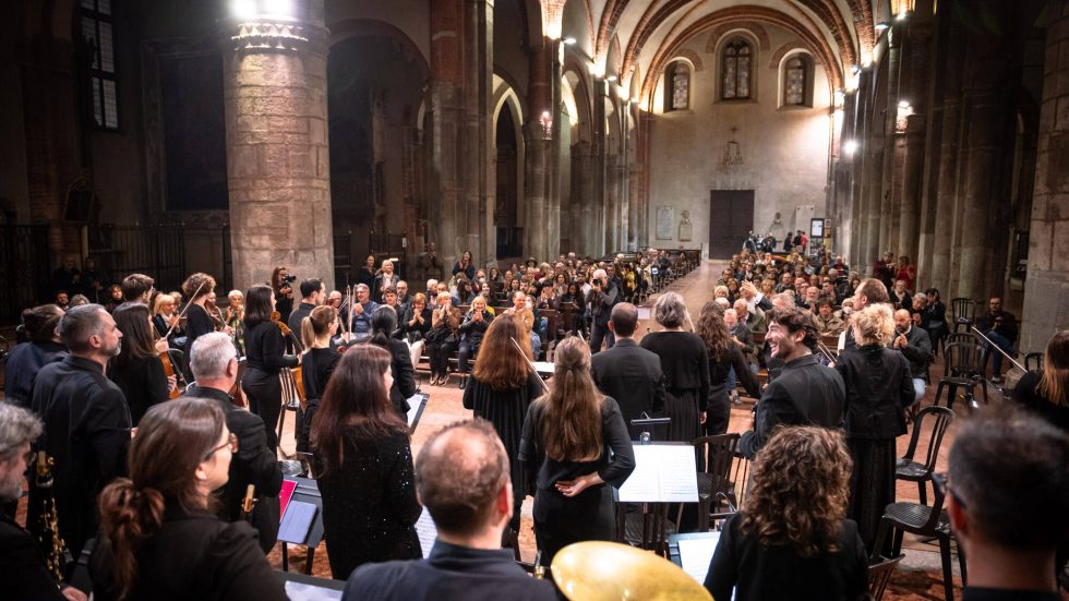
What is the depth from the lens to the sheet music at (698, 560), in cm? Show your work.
Edge pixels: (698, 532), (698, 582)
Real size parallel to the image plane ≈ 18.8 cm
Apparent size = 582 - 532 = 50 px
Focal length ≈ 710 px
Depth = focal length × real size / apparent size = 710 × 18.8 / 50 = 267.0 cm
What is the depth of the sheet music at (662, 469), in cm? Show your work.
Edge pixels: (617, 489), (698, 489)
Real size parallel to the image plane ≈ 39.9 cm
Apparent size = 698 - 617 = 81 px
Depth = focal length × real size / apparent size = 710 × 39.9 / 81 = 349.7 cm
